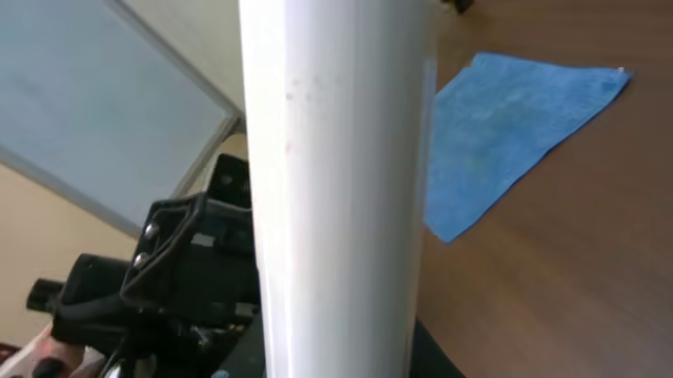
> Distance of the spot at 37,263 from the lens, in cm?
The depth is 122.2 cm.
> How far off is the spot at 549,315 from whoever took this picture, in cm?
32.4 cm or so.
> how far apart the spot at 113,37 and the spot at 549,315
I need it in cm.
I'd say 141.9 cm.
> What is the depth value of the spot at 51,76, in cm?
The spot at 51,76 sits about 111.1 cm away.
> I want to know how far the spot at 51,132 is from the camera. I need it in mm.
I'd say 1147 mm.
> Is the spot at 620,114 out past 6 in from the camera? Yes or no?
Yes.
